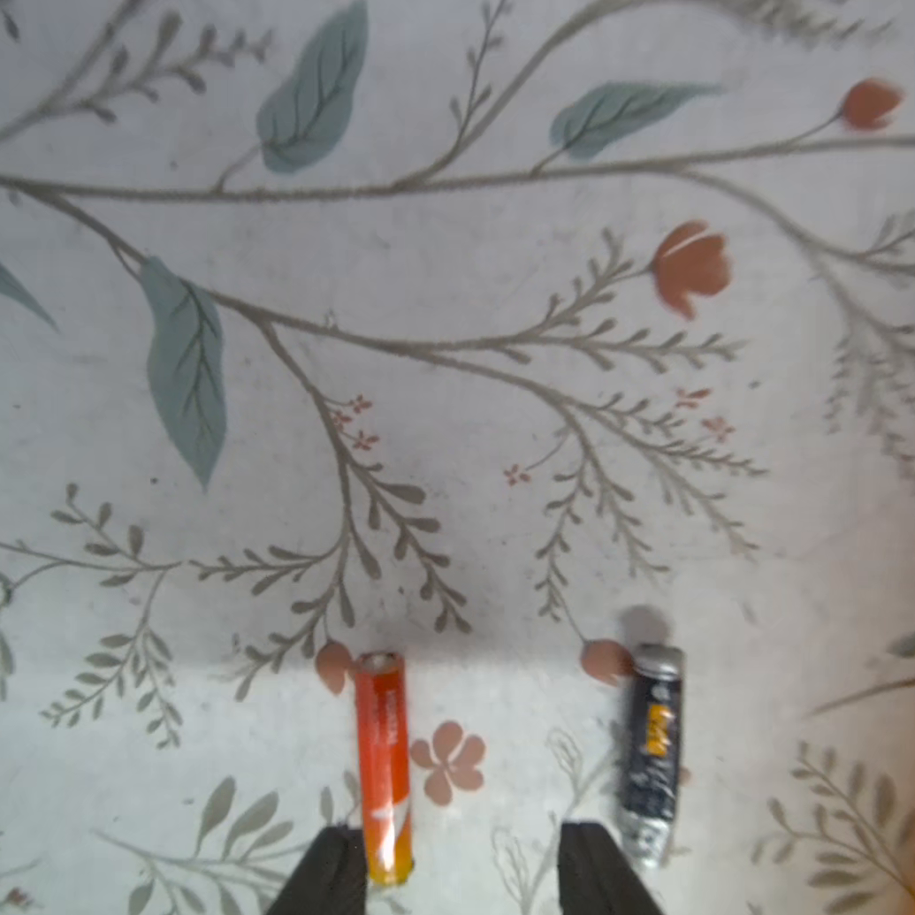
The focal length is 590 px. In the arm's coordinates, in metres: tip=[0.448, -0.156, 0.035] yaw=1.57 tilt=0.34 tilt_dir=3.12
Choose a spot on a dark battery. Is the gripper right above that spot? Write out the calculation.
Dark battery: at (656, 689)
Going straight down, the gripper lands at: (478, 748)
Offset right in the image ≈ 0.035 m
Offset up in the image ≈ 0.016 m
Image right, in the arm's axes = (cos(yaw), sin(yaw)) = (cos(1.57), sin(1.57)) = (0.001, 1.000)
Image up, in the arm's axes = (-sin(yaw), cos(yaw)) = (-1.000, 0.001)
Move = offset right × image right + offset up × image up = 0.035 × (0.001, 1.000) + 0.016 × (-1.000, 0.001) = (-0.016, 0.035) m
Goal = tip + move = (0.448, -0.156) + (-0.016, 0.035) = (0.432, -0.121) m
Distance to move = √((-0.016)² + 0.035²) = 0.038 m
Lined up (within 0.02 m)? 0.038 ≥ 0.02, so no
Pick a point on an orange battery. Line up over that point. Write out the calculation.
Orange battery: at (379, 674)
Going straight down, the gripper lands at: (478, 748)
Offset right in the image ≈ -0.020 m
Offset up in the image ≈ 0.019 m
Image right, in the arm's axes = (cos(yaw), sin(yaw)) = (cos(1.57), sin(1.57)) = (0.001, 1.000)
Image up, in the arm's axes = (-sin(yaw), cos(yaw)) = (-1.000, 0.001)
Move = offset right × image right + offset up × image up = -0.020 × (0.001, 1.000) + 0.019 × (-1.000, 0.001) = (-0.019, -0.020) m
Goal = tip + move = (0.448, -0.156) + (-0.019, -0.020) = (0.429, -0.176) m
Distance to move = √((-0.019)² + (-0.020)²) = 0.028 m
Lined up before the move (within 0.02 m)? 0.028 ≥ 0.02, so no
